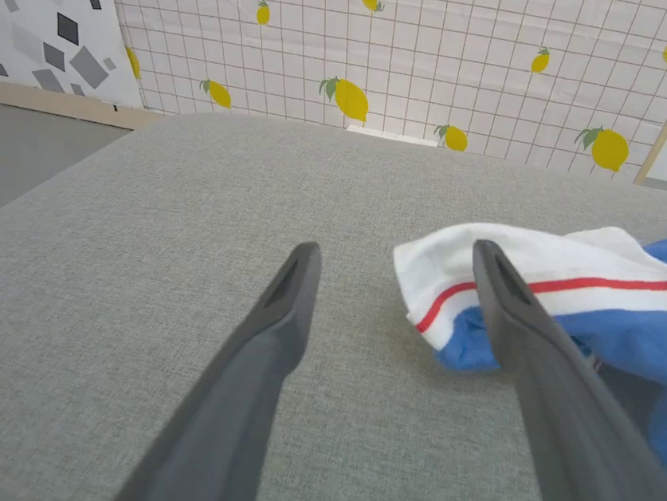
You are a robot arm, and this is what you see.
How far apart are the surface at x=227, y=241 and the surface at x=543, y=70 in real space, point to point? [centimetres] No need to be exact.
75 cm or so.
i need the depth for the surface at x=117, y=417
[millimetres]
Around 180 mm.
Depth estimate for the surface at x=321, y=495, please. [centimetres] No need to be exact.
Looks like 16 cm.
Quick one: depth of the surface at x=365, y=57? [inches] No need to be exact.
I'd estimate 32 in.
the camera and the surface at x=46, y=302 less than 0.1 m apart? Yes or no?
No
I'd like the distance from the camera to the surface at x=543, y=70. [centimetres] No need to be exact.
Around 71 cm.
